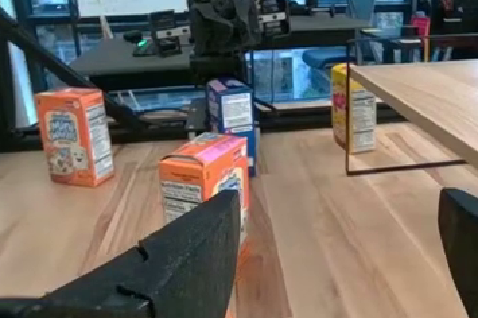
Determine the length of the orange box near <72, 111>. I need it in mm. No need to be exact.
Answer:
127 mm
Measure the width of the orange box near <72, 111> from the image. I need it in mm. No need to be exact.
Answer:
83 mm
